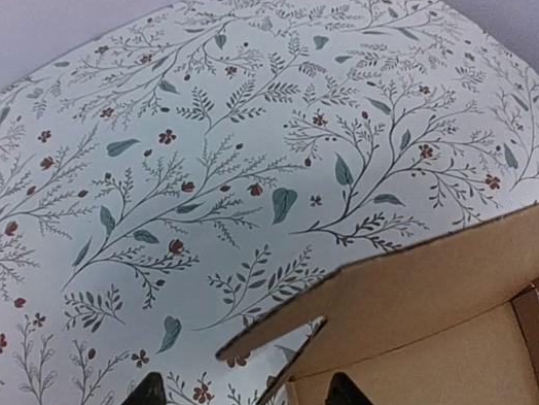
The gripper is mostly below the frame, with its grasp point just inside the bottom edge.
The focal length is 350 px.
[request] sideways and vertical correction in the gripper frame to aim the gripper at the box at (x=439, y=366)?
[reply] 5.4 in to the right, then 4.0 in down
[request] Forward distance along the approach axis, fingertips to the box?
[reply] Roughly 3.2 in
